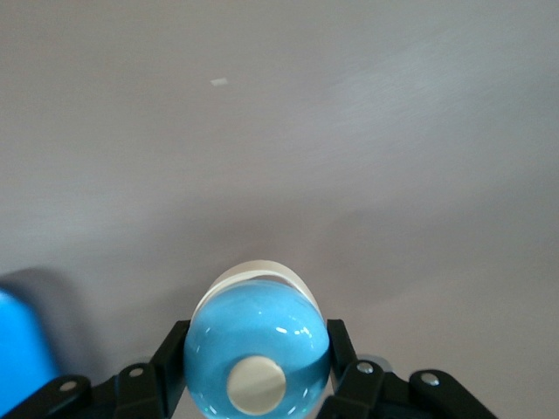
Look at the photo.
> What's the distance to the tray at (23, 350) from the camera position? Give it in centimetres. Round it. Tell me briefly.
The tray at (23, 350) sits 23cm from the camera.
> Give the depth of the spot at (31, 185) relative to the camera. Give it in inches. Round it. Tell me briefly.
The distance between the lens and the spot at (31, 185) is 10in.
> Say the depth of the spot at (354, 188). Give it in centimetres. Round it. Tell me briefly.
Along the camera's viewing axis, the spot at (354, 188) is 24cm out.
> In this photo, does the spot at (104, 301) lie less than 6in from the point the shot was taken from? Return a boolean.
false
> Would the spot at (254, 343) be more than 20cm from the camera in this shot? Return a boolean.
false
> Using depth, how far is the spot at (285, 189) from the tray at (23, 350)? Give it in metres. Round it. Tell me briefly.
The distance from the spot at (285, 189) to the tray at (23, 350) is 0.22m.
